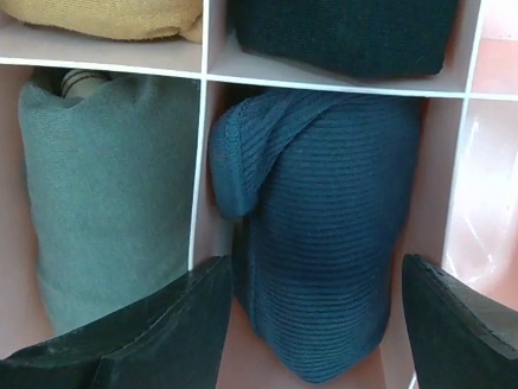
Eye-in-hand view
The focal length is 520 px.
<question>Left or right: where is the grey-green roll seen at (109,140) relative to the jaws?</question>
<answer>Looks like left.</answer>
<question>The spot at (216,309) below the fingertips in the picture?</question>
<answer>Yes.</answer>
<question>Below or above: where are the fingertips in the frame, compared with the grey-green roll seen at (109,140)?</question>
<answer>In the frame, the fingertips are below the grey-green roll seen at (109,140).</answer>
